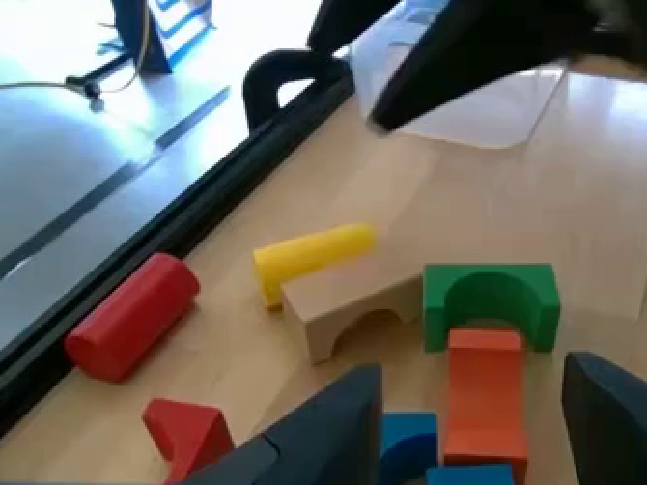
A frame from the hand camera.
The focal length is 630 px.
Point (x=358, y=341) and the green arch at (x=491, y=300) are 67 mm apart.
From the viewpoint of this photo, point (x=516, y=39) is 229 mm away.
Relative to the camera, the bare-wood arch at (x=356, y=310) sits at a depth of 285 mm.
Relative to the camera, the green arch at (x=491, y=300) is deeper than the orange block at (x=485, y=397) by 44 mm.
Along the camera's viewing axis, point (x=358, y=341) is 300 mm out.
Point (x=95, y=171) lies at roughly 2222 mm from the camera.
